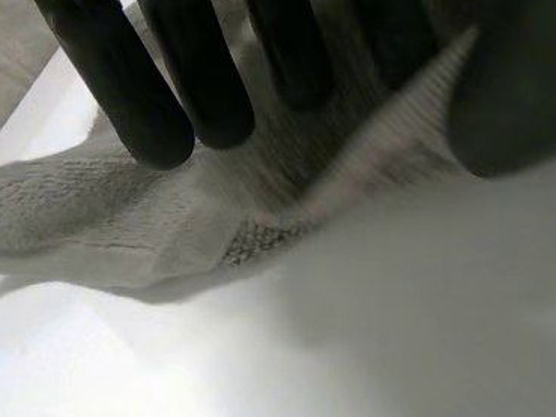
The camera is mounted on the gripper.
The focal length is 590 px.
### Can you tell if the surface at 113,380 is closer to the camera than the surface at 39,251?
yes

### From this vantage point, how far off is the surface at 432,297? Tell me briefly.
135mm or so.

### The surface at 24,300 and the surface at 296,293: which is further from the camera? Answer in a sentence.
The surface at 24,300, it's more distant.

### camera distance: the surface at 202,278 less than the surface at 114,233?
yes

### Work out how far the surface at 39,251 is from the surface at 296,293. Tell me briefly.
Just about 173mm.

